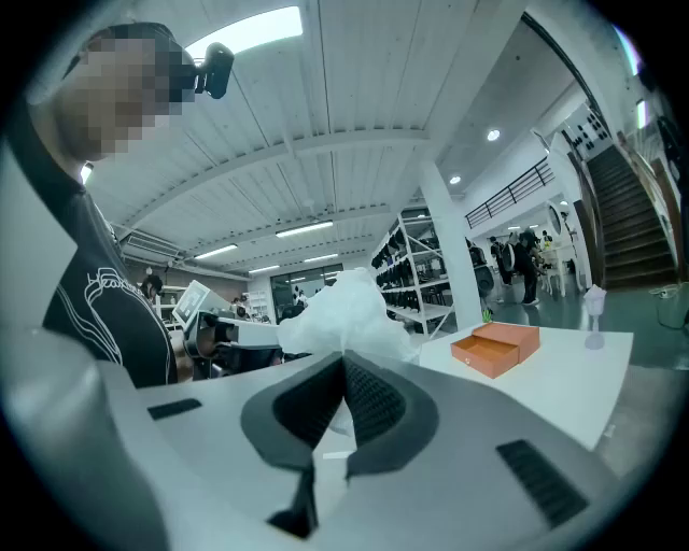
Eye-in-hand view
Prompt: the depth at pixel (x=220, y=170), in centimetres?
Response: about 147.4 centimetres

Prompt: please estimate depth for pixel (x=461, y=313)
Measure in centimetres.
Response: about 168.6 centimetres

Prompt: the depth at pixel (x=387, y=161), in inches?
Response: about 83.3 inches

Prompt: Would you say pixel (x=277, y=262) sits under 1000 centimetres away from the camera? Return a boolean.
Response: true

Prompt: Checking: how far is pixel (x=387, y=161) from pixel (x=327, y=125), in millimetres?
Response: about 1087 millimetres

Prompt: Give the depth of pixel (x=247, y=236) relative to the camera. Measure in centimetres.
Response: about 335.3 centimetres

